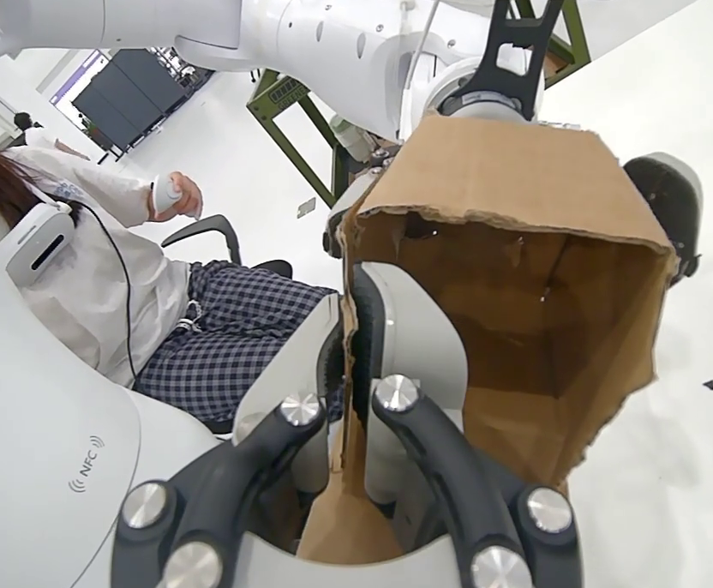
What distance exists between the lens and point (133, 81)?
4.195 m

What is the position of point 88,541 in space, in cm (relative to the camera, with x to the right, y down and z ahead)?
(-17.8, 16.4, 26.0)

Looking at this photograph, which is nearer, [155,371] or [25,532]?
[25,532]

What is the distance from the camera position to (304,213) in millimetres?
2254

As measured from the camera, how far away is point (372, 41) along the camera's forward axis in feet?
1.005

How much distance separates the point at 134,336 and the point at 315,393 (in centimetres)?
80.1

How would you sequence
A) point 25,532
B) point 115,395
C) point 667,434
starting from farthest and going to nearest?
point 115,395, point 667,434, point 25,532

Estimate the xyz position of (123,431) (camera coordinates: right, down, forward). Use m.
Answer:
(-0.179, 0.105, 0.308)

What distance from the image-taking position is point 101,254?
74.5 centimetres

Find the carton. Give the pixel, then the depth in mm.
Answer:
(513, 201), 107 mm

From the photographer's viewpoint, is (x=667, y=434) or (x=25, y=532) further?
(x=667, y=434)

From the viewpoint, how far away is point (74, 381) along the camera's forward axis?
28.6cm

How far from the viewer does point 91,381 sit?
1.012 feet

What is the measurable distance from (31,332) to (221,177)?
10.635 feet

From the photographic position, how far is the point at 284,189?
8.412 feet

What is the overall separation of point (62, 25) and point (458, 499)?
452 mm

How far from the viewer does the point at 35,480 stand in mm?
238

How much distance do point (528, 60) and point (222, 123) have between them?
4110 mm
